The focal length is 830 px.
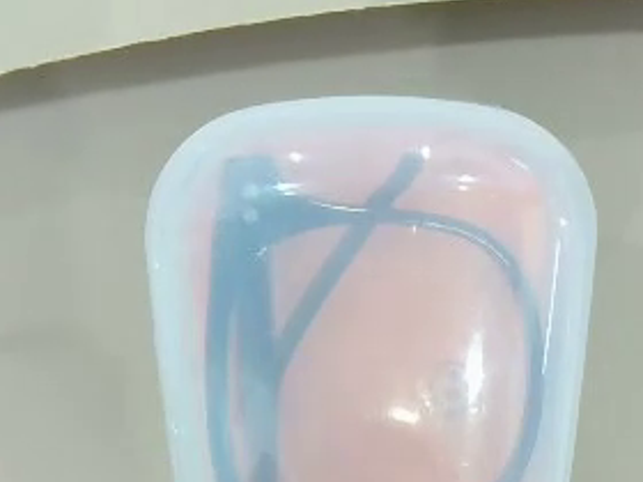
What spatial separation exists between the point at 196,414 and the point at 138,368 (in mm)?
205

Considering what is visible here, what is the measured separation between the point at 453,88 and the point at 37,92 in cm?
15.1

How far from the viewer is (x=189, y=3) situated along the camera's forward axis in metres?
0.250

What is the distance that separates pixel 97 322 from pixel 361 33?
0.142 meters

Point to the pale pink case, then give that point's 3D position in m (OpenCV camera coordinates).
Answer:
(368, 382), at (0.006, 0.018, 0.106)

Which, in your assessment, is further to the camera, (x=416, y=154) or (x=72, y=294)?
(x=72, y=294)

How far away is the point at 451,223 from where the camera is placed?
10.4 centimetres

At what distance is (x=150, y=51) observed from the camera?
0.293 m

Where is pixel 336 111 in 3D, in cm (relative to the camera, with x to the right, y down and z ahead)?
(0.2, -1.7, 10.6)

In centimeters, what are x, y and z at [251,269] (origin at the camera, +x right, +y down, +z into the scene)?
(-0.9, 0.4, 10.6)

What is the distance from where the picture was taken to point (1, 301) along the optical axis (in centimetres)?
30.6

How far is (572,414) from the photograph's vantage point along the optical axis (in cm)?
10.8

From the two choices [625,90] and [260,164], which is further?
[625,90]

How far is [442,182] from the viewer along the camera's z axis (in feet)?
0.340

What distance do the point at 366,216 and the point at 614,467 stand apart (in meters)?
0.243

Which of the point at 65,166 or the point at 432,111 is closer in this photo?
the point at 432,111

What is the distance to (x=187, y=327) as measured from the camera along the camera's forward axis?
108 millimetres

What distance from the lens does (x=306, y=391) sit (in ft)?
0.349
